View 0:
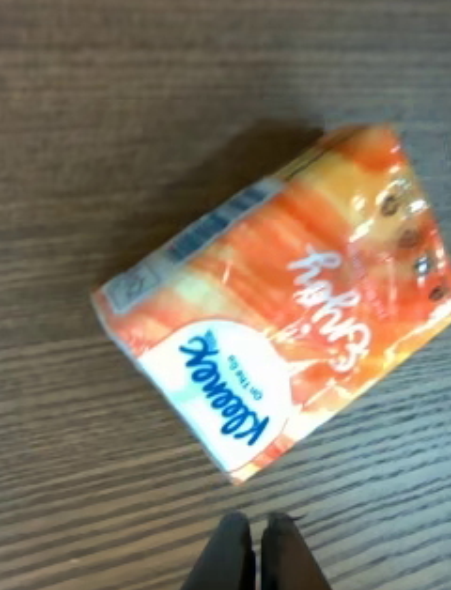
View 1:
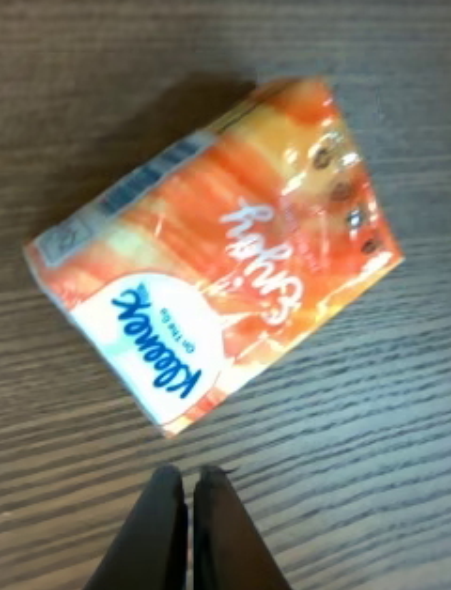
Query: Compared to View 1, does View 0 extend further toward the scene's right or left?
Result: left
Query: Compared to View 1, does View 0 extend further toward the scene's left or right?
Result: left
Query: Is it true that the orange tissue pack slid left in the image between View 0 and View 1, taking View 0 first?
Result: yes
